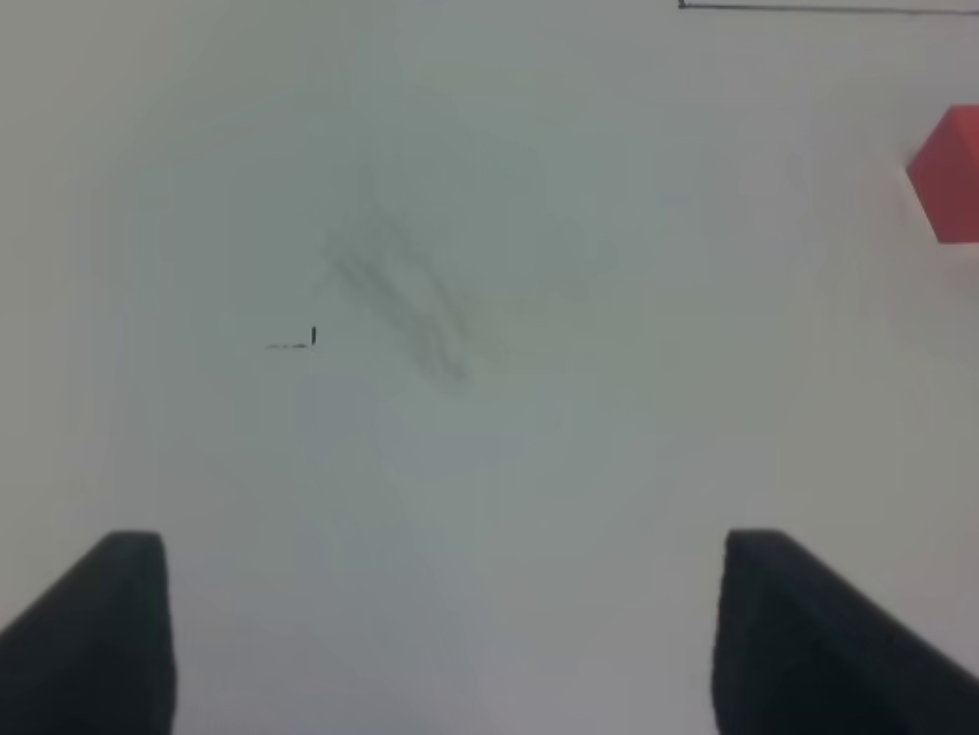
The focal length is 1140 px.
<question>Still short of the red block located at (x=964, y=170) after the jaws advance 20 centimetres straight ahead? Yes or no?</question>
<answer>yes</answer>
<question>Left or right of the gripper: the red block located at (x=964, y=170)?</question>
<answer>right</answer>
